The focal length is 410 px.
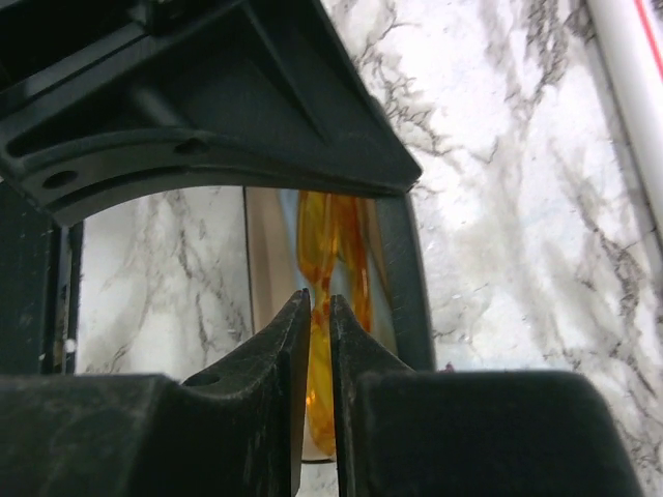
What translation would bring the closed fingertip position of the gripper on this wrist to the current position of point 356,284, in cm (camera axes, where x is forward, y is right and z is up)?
(3.5, 1.6, 0.5)

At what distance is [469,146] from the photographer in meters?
0.234

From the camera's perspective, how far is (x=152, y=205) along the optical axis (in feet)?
0.825

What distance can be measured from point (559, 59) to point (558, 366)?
17.7 centimetres

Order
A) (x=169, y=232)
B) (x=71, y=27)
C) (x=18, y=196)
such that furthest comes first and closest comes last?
(x=18, y=196) > (x=169, y=232) > (x=71, y=27)

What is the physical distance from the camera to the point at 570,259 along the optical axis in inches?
8.33

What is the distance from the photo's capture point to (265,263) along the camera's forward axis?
0.215 meters

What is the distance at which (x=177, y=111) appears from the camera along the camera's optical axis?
111 mm

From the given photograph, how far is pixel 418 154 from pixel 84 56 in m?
0.177

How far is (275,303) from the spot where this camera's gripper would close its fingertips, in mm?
64

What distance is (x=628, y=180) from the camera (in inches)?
8.55

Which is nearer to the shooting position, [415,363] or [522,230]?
[415,363]

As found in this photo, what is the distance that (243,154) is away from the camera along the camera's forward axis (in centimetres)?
12.1

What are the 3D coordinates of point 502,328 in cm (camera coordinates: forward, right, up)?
(20.8, 8.7, -4.0)

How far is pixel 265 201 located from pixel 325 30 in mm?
110

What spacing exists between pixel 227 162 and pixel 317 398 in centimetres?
12.8

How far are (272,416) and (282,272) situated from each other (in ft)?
0.441

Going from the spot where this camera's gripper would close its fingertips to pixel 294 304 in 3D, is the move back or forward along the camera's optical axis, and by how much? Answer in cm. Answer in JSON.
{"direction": "back", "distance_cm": 1.9}

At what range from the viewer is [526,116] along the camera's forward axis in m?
0.233

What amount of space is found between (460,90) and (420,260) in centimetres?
14.3

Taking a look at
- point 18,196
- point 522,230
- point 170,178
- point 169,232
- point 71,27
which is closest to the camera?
point 71,27

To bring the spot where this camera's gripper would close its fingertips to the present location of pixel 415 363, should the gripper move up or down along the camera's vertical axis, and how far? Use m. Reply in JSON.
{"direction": "down", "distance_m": 0.020}

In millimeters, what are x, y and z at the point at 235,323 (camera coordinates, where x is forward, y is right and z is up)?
(227, -55, -40)

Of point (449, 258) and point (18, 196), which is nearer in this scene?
point (449, 258)

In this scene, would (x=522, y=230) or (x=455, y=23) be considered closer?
(x=522, y=230)

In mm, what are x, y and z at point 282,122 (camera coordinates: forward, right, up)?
(129, -17, 41)

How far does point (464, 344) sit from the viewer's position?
0.209 m
